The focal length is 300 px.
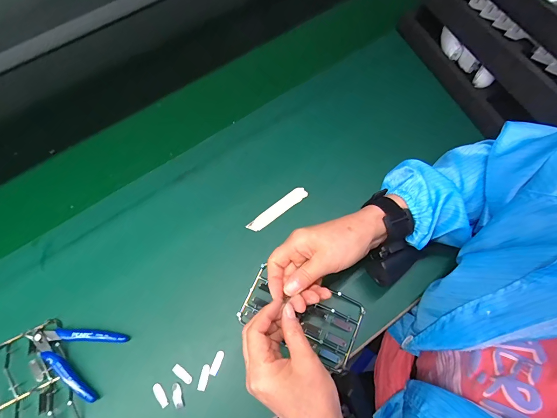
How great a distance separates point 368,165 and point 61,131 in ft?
3.96

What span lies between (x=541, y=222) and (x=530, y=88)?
24.0 cm

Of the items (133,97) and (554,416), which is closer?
(554,416)

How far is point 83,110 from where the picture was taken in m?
1.17

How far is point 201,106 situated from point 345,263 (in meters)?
0.42

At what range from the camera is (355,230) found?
316mm

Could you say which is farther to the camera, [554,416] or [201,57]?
[201,57]

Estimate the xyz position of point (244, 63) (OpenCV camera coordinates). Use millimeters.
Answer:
(-63, -274, 570)

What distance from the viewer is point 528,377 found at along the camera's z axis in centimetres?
21.8

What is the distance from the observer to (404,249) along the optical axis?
359mm

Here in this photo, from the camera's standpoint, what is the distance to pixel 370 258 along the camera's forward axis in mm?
377

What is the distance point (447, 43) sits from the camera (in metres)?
0.52

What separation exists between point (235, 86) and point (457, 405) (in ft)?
1.87

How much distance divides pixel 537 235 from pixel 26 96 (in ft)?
4.71

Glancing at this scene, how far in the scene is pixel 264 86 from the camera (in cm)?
60.6

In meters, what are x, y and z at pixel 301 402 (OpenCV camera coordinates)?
(0.020, 0.165, 0.258)

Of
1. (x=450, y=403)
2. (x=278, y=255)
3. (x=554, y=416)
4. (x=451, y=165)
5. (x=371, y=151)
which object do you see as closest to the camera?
(x=554, y=416)

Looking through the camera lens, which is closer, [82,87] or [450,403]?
[450,403]

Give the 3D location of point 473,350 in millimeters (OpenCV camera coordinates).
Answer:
(173, 126, 268)

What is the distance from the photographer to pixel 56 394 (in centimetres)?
37.1

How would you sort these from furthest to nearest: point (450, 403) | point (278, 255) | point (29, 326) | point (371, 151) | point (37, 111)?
point (37, 111) → point (371, 151) → point (29, 326) → point (278, 255) → point (450, 403)

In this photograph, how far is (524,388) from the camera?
21.7cm

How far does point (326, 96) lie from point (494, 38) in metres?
0.26
